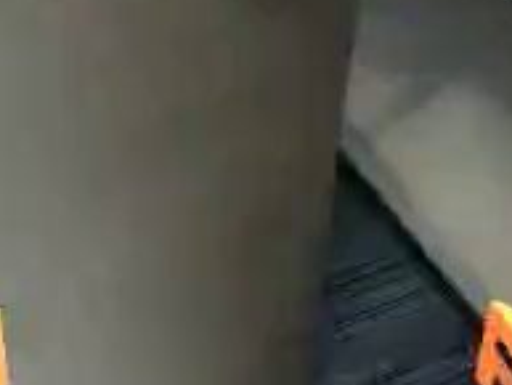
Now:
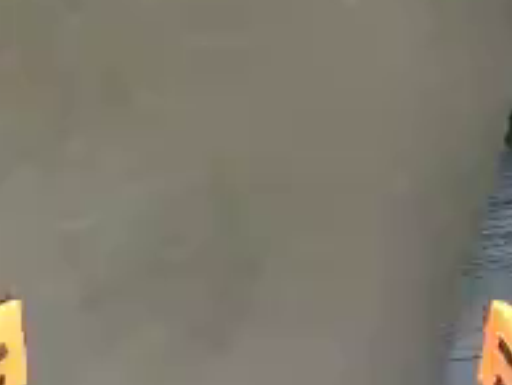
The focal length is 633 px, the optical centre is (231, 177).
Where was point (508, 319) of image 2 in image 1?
on the gripper
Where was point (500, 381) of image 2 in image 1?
on the gripper
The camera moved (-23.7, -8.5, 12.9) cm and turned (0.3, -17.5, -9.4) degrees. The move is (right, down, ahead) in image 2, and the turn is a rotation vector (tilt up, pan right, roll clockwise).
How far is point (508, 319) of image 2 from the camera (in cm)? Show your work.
In image 1: it moves with the camera, so can't triangulate
Estimated depth ≈ 16.7 cm
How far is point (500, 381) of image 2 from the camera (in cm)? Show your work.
In image 1: it moves with the camera, so can't triangulate
Estimated depth ≈ 17.0 cm
